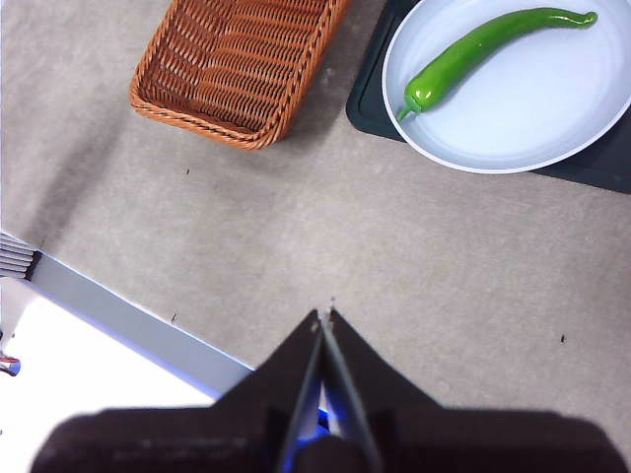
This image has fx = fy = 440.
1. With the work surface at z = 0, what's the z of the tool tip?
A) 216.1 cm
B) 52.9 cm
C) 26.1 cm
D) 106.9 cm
C
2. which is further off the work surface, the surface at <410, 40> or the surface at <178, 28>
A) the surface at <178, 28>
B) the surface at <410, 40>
A
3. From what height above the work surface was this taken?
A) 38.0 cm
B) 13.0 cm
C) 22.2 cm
A
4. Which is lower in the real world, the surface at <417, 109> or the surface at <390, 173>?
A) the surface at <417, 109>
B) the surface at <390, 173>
B
